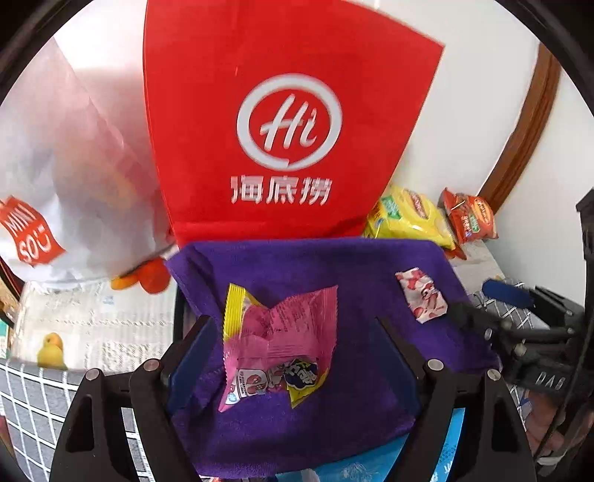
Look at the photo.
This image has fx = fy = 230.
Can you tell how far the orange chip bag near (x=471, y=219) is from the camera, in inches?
about 14.3in

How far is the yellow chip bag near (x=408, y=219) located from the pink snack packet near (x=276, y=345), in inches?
about 10.5in

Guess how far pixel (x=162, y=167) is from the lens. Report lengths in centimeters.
about 15.8cm

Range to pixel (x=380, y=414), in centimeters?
about 16.2cm

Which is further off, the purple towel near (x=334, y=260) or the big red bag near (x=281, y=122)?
the purple towel

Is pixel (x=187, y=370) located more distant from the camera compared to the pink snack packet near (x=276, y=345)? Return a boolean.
false

